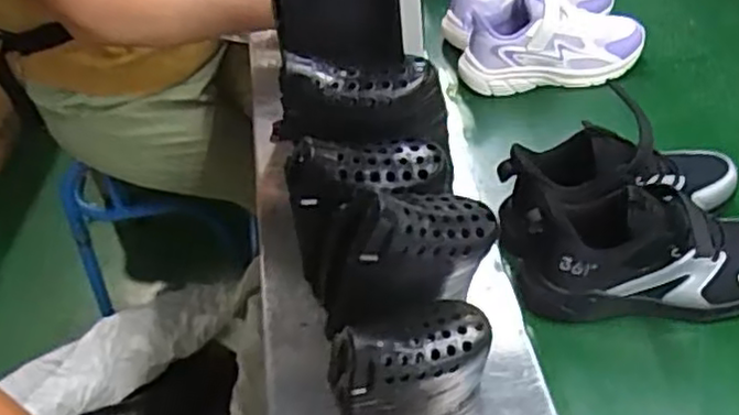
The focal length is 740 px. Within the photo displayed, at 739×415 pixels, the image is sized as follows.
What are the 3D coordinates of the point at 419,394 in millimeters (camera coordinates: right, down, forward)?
(40, 141, 575)

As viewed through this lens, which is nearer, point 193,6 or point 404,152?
point 404,152

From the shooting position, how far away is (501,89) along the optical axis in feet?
3.11

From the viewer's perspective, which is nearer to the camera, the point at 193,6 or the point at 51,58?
the point at 193,6

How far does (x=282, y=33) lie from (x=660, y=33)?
1.783ft

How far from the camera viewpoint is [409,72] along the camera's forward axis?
691mm

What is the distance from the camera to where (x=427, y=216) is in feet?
1.90

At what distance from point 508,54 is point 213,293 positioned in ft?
2.37

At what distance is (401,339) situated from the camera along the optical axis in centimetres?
56.3

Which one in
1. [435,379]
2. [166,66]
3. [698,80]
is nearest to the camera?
[435,379]

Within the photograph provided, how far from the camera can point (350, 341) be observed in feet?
1.84

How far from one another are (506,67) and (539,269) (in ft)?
1.10

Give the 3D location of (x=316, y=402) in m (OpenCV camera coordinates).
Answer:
(-0.041, 0.164, 0.659)

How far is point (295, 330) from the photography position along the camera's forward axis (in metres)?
0.71

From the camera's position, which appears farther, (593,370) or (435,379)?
(593,370)

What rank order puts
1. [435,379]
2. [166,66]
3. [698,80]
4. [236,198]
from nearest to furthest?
[435,379], [698,80], [166,66], [236,198]

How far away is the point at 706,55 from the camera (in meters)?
0.96

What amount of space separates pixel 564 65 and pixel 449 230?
17.20 inches

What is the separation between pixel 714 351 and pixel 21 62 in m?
1.04

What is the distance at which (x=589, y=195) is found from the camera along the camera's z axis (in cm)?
69.2

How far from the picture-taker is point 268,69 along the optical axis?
3.399ft

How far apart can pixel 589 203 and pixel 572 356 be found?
143 millimetres

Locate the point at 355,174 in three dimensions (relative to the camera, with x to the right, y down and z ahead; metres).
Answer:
(-0.010, -0.029, 0.626)
